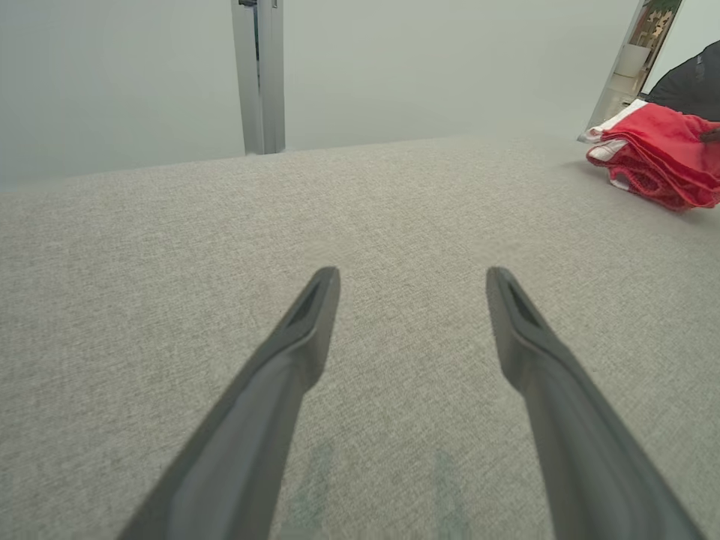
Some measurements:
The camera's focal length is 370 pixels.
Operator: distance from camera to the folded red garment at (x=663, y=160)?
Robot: The folded red garment at (x=663, y=160) sits about 36.1 centimeters away.
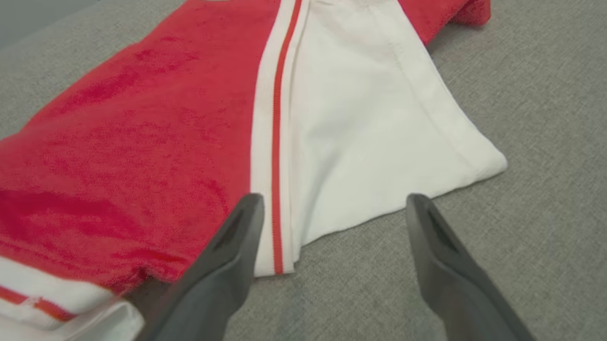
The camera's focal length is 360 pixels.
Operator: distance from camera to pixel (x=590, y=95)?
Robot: Pixel (x=590, y=95) sits about 19.9 centimeters away.
